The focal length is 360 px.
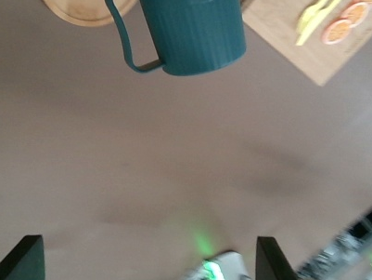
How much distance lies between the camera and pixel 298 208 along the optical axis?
1274 millimetres

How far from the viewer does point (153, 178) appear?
31.47 inches

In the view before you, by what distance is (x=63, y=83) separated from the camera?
538mm

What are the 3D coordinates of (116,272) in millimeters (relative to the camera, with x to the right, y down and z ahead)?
(-197, 373, 1024)

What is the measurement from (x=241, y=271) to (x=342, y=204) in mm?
515

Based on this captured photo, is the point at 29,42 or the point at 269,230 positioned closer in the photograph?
the point at 29,42

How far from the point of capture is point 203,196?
94.5cm

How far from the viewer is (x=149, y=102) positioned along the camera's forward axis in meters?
0.640

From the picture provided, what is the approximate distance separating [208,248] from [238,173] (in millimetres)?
365

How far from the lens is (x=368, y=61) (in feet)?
2.784

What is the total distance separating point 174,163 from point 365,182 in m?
0.936

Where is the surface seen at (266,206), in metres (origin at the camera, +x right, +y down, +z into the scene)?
(0.249, 0.205, 1.149)

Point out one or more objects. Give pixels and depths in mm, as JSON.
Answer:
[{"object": "cup", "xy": [188, 10], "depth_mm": 250}]

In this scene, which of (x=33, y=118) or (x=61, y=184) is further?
(x=61, y=184)

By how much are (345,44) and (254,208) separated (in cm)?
57.3

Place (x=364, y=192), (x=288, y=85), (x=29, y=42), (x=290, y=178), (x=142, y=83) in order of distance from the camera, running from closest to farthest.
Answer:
(x=29, y=42), (x=142, y=83), (x=288, y=85), (x=290, y=178), (x=364, y=192)

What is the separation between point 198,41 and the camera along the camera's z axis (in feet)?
0.868

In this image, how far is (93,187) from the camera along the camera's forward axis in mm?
734
